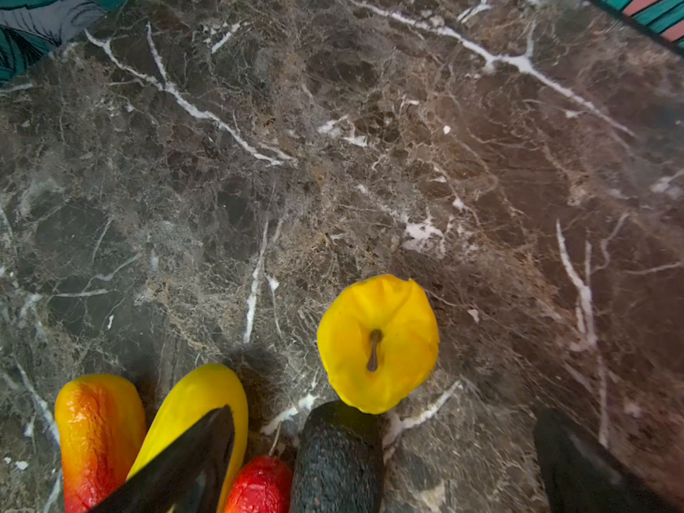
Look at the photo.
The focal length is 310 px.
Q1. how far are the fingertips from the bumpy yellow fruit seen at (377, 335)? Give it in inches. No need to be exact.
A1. 2 inches

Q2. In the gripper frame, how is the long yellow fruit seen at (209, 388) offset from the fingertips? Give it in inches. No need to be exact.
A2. left 4 inches; down 2 inches; forward 2 inches

